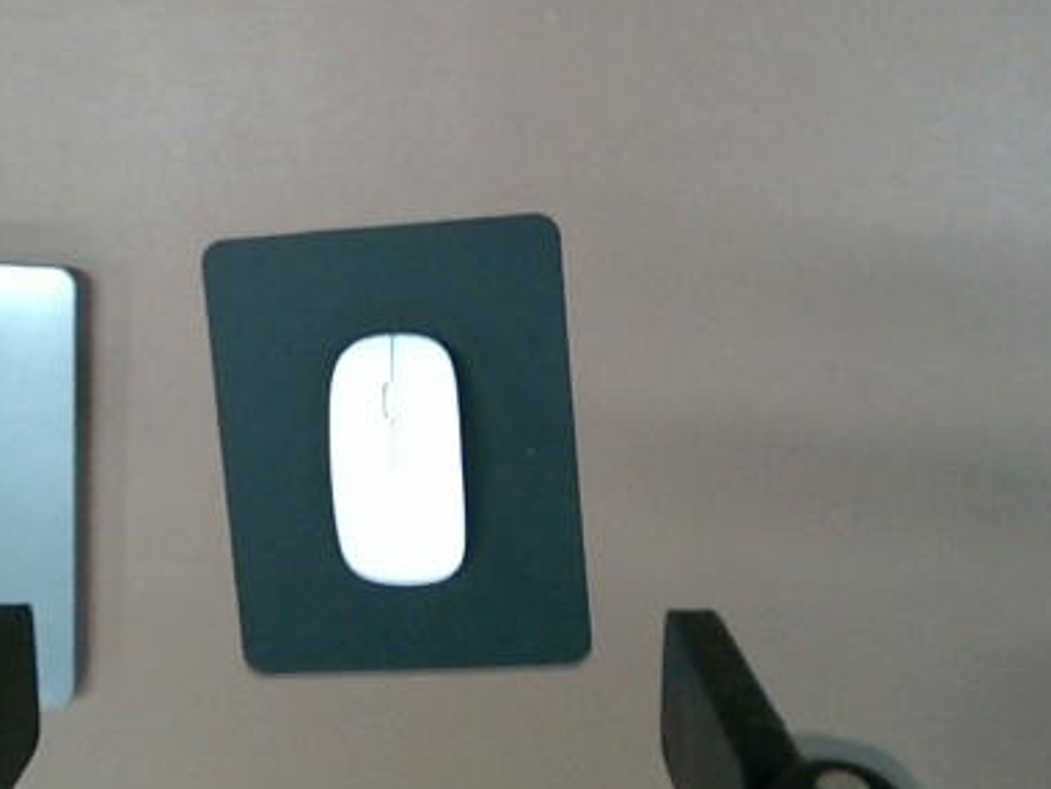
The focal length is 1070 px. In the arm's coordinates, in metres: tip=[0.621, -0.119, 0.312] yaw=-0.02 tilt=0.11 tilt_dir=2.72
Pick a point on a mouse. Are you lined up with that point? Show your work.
Mouse: at (400, 457)
Where the gripper would land: (466, 367)
Offset right in the picture ≈ -0.028 m
Offset up in the picture ≈ -0.038 m
Picture right, in the arm's axes = (cos(yaw), sin(yaw)) = (cos(-0.02), sin(-0.02)) = (1.000, -0.020)
Picture up, in the arm's axes = (-sin(yaw), cos(yaw)) = (0.020, 1.000)
Move = offset right × picture right + offset up × picture up = -0.028 × (1.000, -0.020) + (-0.038) × (0.020, 1.000) = (-0.029, -0.037) m
New position = tip + move = (0.621, -0.119) + (-0.029, -0.037) = (0.592, -0.156) m
Distance to move = √((-0.029)² + (-0.037)²) = 0.047 m
Lined up (within 0.02 m)? 0.047 ≥ 0.02, so no
